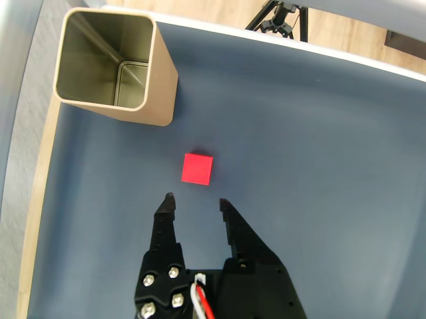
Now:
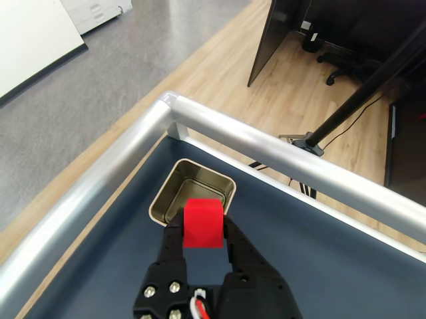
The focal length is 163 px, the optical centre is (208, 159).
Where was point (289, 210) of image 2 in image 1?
[266, 72]
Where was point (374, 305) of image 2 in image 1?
[386, 152]
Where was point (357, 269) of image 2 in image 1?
[360, 118]
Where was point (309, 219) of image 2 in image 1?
[294, 76]
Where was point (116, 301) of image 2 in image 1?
[106, 218]
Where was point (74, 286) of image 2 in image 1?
[60, 218]
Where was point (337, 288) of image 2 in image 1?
[338, 145]
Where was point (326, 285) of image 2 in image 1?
[324, 145]
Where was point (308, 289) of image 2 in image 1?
[303, 154]
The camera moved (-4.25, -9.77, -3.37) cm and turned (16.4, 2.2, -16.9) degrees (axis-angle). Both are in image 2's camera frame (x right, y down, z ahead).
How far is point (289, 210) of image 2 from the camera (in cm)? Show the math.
Same point in image 1: (266, 72)
Lens distortion: small
Without the rotation = (266, 72) rotated by (-16.4, -2.2, 16.9) degrees = (268, 142)
Parallax in y = 142 - 210 = -68 px
Pixels from centre = 142 - 159 = -17 px
Depth = (focal length * move down - pixels from centre * move ahead) / parallax = (163 * (-9.77) - (-17) * (-3.37)) / (-68) = (-1592.51 - 57.29) / (-68) = -1649.8 / (-68) = 24.3 cm
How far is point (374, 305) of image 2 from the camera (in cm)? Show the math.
Same point in image 1: (386, 152)
Lens distortion: too large to triangulate
Estimated depth ≈ 22.2 cm
